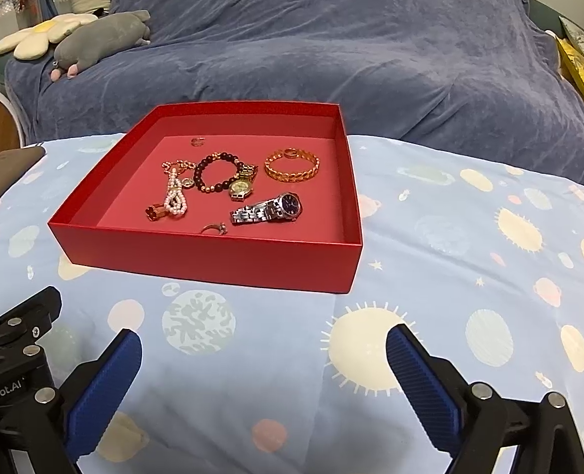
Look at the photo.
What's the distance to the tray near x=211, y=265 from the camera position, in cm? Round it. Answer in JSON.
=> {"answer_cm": 21}
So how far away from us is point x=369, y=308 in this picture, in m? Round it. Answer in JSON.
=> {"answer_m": 0.21}
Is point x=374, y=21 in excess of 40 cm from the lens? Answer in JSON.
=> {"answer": true}
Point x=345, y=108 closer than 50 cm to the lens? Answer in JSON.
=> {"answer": false}
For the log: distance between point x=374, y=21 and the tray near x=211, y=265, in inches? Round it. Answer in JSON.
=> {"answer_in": 44}
